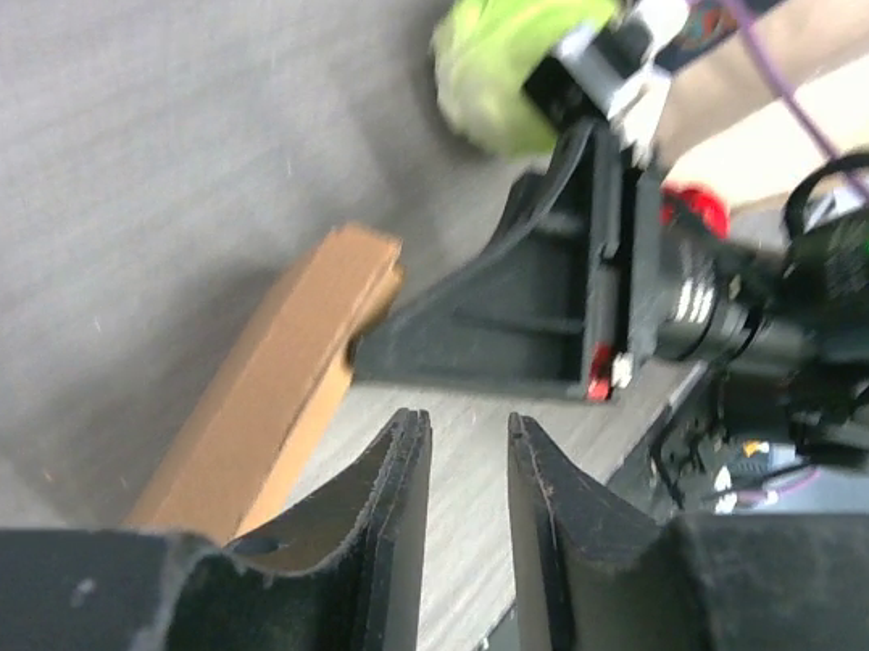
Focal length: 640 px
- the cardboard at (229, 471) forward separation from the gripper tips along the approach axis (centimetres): 1.4
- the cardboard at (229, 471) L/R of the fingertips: left
